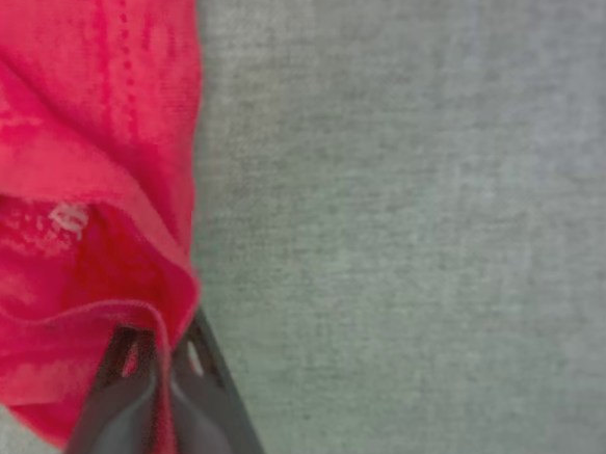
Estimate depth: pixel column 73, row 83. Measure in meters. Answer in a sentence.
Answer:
Pixel column 73, row 83 appears at a camera distance of 0.092 meters.
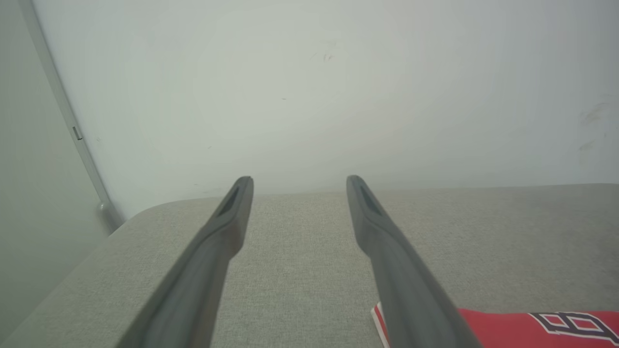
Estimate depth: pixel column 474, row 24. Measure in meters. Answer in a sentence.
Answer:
Pixel column 474, row 24 appears at a camera distance of 0.521 meters.
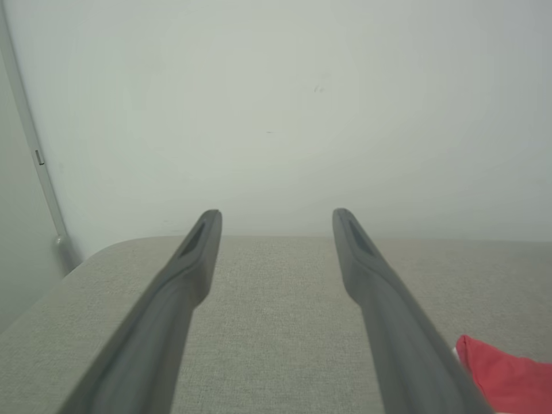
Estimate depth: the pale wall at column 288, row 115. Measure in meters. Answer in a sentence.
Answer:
The pale wall at column 288, row 115 appears at a camera distance of 0.616 meters.
